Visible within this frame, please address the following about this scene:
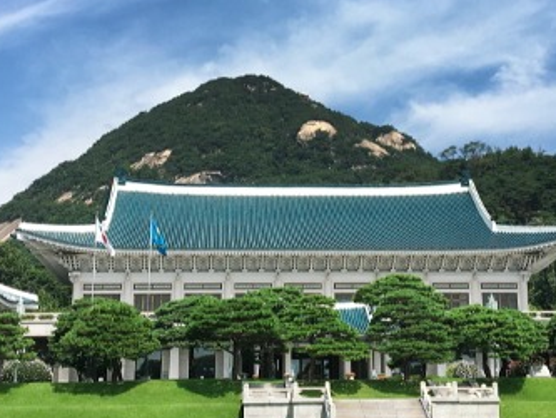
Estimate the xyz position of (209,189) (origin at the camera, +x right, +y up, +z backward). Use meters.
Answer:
(-4.89, 1.37, -62.57)

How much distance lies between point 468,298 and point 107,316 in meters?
24.3

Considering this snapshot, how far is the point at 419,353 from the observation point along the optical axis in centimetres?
4114

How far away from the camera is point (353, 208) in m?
61.0

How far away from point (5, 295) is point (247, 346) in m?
26.4

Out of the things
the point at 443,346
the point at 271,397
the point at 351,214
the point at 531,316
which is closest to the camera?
the point at 271,397

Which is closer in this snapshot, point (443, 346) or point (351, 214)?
point (443, 346)

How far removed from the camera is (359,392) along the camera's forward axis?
41.0 meters

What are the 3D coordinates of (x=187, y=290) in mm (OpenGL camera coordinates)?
(-5635, -5075, -55061)

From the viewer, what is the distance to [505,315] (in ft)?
138

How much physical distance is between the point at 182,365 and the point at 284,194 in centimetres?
1556

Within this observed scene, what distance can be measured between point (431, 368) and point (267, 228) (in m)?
13.8

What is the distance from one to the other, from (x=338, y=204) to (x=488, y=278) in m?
11.9

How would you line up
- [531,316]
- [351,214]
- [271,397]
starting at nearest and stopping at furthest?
1. [271,397]
2. [531,316]
3. [351,214]

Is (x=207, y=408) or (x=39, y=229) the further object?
(x=39, y=229)

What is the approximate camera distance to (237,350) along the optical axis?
147 feet

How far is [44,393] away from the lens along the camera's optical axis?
1579 inches

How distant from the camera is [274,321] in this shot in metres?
42.5

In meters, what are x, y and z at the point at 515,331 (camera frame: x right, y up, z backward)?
(11.29, -5.84, -41.30)

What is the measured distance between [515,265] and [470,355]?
9078 millimetres

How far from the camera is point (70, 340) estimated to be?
137 feet

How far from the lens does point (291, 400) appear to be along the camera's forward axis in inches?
1358

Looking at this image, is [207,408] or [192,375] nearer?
[207,408]
